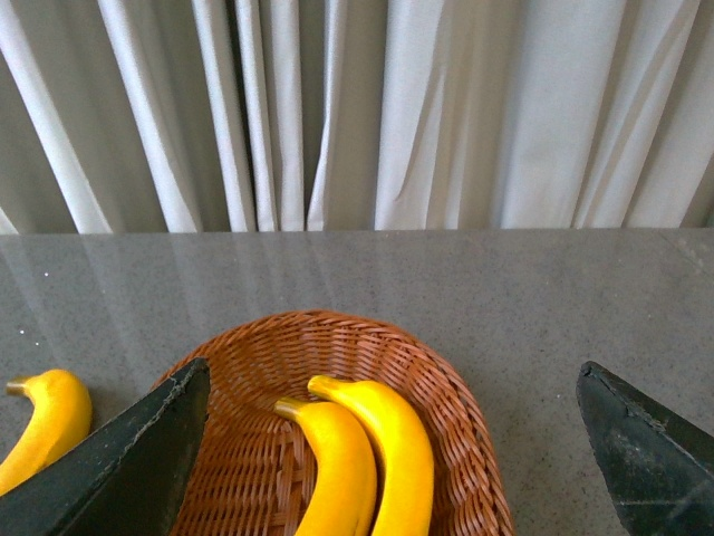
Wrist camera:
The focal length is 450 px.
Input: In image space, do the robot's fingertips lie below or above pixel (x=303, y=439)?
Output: Above.
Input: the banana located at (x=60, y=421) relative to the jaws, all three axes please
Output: Left by 23.4 centimetres, down by 19.5 centimetres, forward by 15.7 centimetres.
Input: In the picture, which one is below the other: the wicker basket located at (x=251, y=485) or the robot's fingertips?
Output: The wicker basket located at (x=251, y=485).
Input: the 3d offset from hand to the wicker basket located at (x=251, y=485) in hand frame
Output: Left by 8.4 centimetres, down by 21.8 centimetres, forward by 12.1 centimetres.
